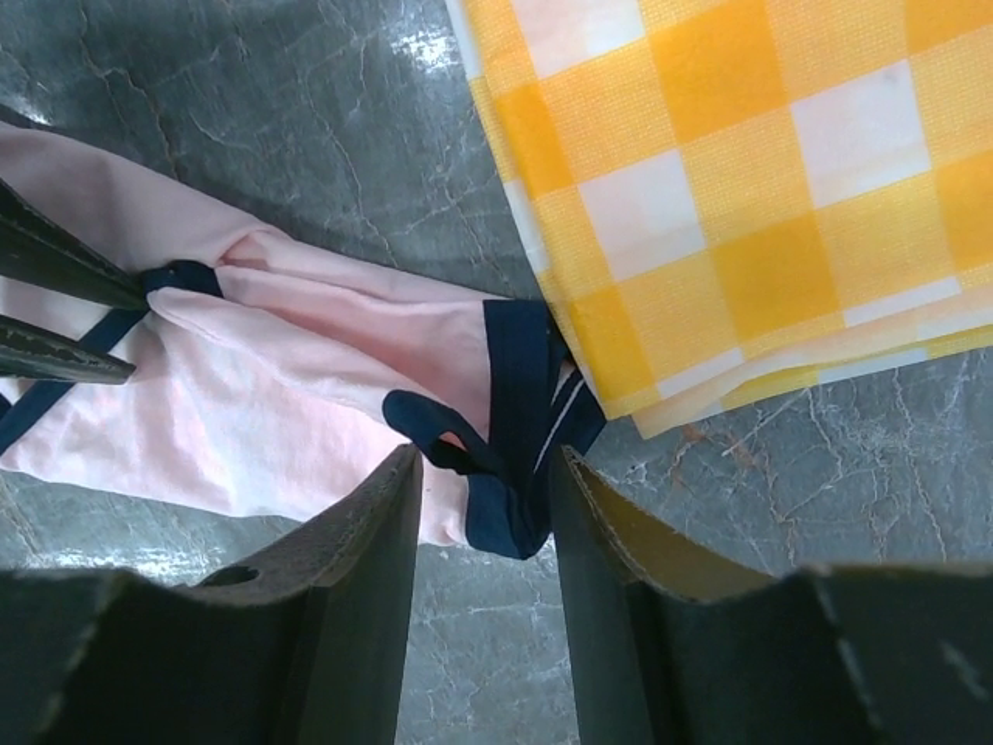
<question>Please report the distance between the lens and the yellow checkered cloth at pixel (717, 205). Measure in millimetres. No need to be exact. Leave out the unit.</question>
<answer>146</answer>
